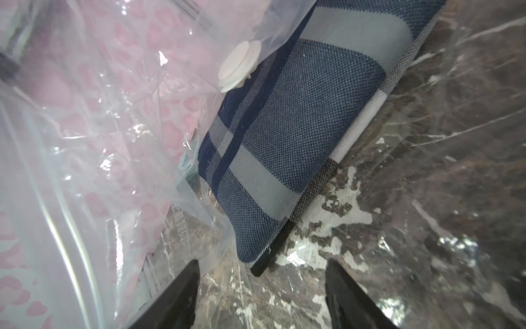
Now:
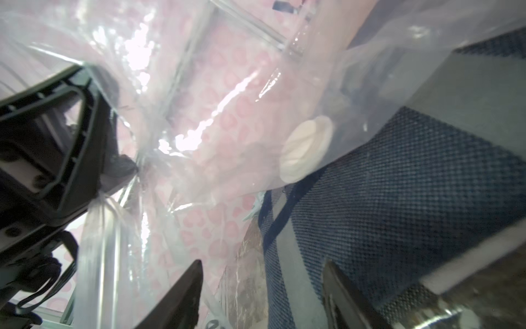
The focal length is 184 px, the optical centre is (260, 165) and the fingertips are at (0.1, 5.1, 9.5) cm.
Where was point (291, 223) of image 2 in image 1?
[243, 147]
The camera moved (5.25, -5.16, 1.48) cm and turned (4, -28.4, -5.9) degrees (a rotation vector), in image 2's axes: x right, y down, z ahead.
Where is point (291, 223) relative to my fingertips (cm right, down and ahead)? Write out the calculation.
Match in image 1: (243, 147)
Lens distortion: small, but non-square pixels can throw off triangulation
Depth ≈ 17.3 cm
Right of the camera ≈ 2.9 cm
Down from the camera ≈ 5.1 cm
Offset = (right, down, depth) − fingertips = (2.9, 5.1, 17.3) − (0.1, 5.1, 9.5) = (2.8, 0.0, 7.8) cm
Between the fingers? no
